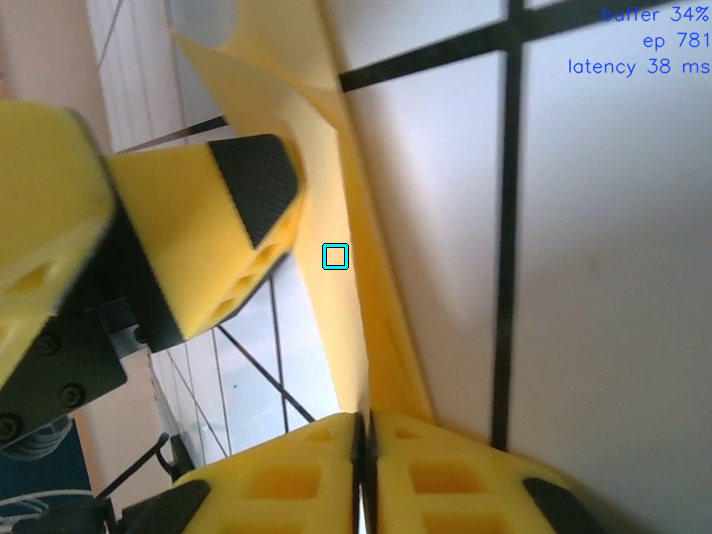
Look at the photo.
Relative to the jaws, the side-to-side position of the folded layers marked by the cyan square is 0.7 centimeters left.
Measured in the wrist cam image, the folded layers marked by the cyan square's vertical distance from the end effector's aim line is 2.9 centimeters up.
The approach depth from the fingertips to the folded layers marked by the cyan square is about 2.6 centimeters.
